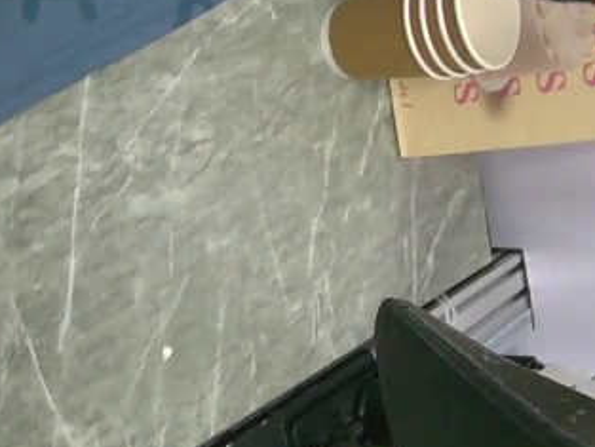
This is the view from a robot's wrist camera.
What distance is the spot at column 411, row 290 from the camera at? [centimeters]
Answer: 70.1 centimetres
Need to know the nearer one: the spot at column 181, row 364 or the spot at column 472, row 202.
Answer: The spot at column 181, row 364
What's farther from the viewpoint: the spot at column 478, row 288 or the spot at column 371, row 360?
Answer: The spot at column 478, row 288
